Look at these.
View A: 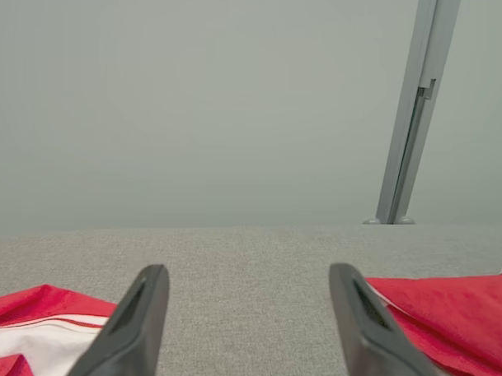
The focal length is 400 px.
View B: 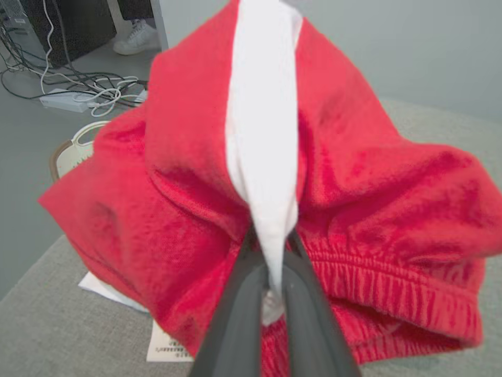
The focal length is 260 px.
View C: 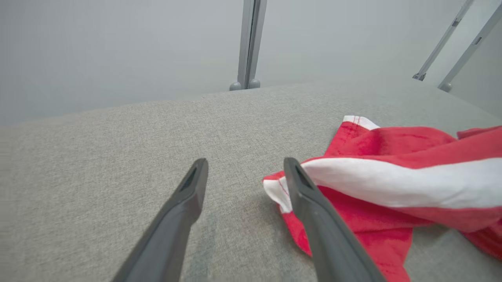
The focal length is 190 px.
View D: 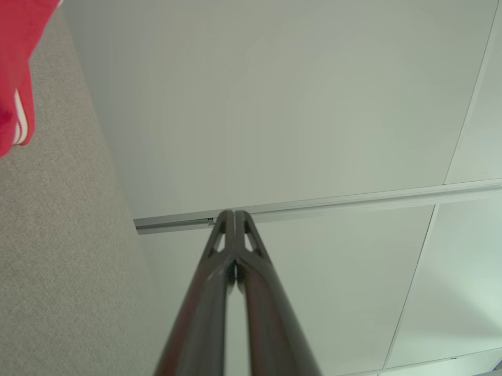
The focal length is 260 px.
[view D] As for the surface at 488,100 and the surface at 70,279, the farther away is the surface at 488,100.
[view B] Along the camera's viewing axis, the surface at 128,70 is 130.2 cm out.
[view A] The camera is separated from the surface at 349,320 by 8.4 cm.
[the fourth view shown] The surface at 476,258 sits 106.7 cm from the camera.
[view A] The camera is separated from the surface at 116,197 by 74.5 cm.
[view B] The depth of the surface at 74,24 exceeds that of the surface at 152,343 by 122.9 cm.
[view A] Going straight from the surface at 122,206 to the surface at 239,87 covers 29.9 cm.
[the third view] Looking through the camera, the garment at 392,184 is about 11.2 cm away.
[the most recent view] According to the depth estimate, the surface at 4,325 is 15.8 cm from the camera.
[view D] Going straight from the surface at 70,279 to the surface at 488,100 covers 108.7 cm.
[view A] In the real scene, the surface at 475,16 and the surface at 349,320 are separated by 76.2 cm, point to point.
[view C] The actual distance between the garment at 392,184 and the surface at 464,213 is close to 5.2 cm.
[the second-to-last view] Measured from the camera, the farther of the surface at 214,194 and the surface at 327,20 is the surface at 327,20.
